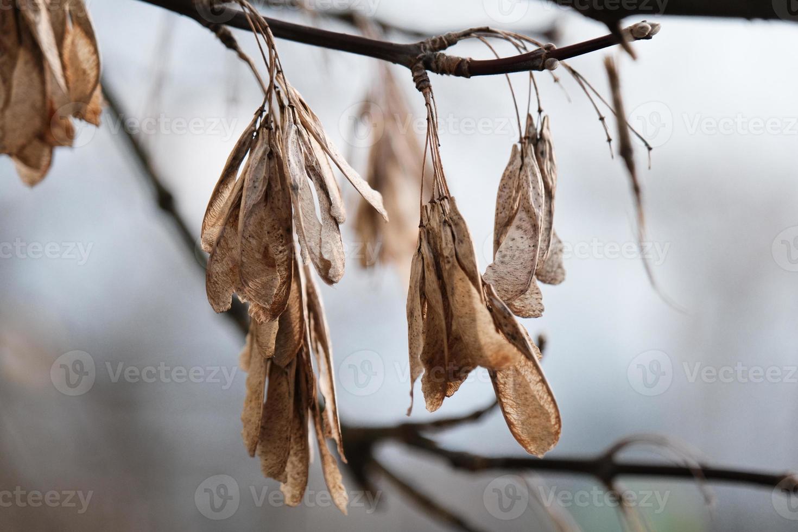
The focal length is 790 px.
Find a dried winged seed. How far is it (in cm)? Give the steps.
Location: (324, 360)
Edges: (306, 268), (344, 461)
Apparent size = √((344 - 306)² + (461 - 268)²) = 197 px
Real size ≈ 3.8 cm
Depth = focal length · real size / apparent size = 790 · 3.8 / 197 = 15.2 cm
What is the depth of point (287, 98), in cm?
13.6
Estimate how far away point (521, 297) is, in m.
0.138
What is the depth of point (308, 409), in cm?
15.2
